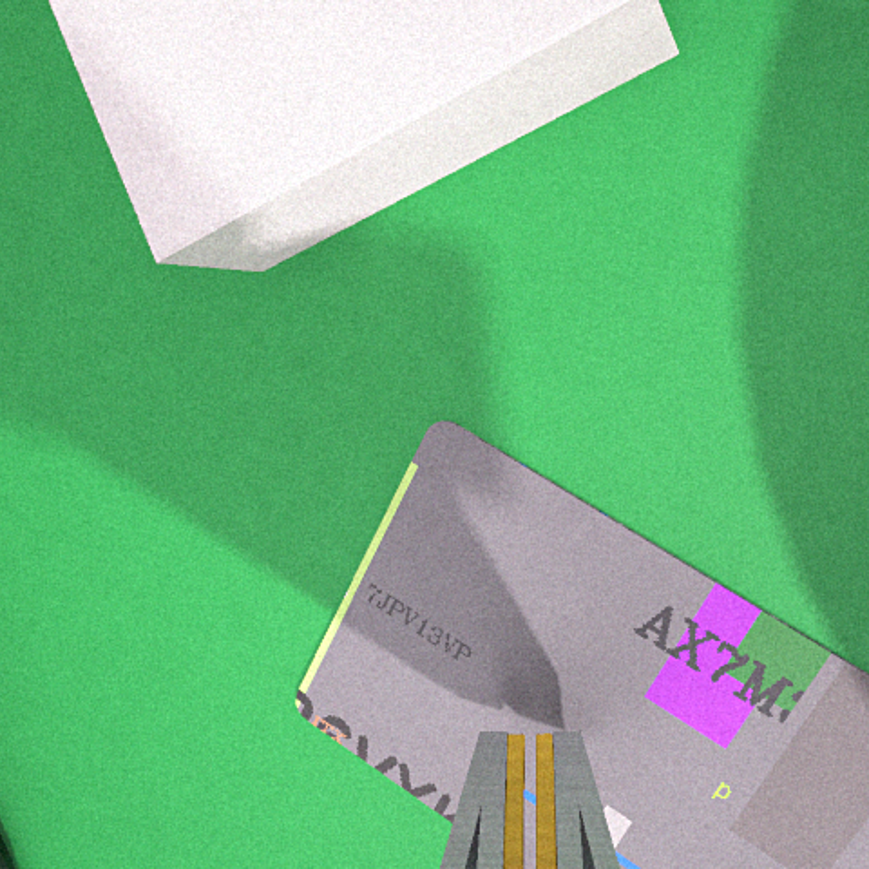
Check the distance from my fingertips to pixel x=393, y=165. Tell me briefly.

Close to 7.8 cm.

Do we move right or left to line up with the card? Tell me briefly.

Right, no doubt.

What three-part shift, in the hand's frame, reaches pixel x=592, y=395? Tell me briefly.

Approximately 0.9 cm right, 4.4 cm up and 2.0 cm forward.

Shift the hand to face pixel x=842, y=183: how much over and up or down? Tell me briefly.

Just 3.8 cm right and 7.1 cm up.

